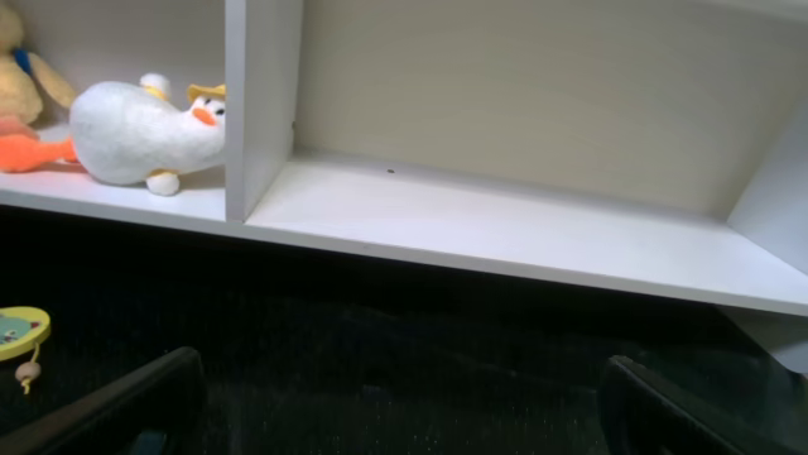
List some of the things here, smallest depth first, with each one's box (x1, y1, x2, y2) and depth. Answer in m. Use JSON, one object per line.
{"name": "white duck plush toy", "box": [0, 75, 226, 196], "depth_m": 0.301}
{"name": "white shelf", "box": [0, 125, 225, 230], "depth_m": 0.303}
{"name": "white shelf", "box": [246, 153, 808, 316], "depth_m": 0.368}

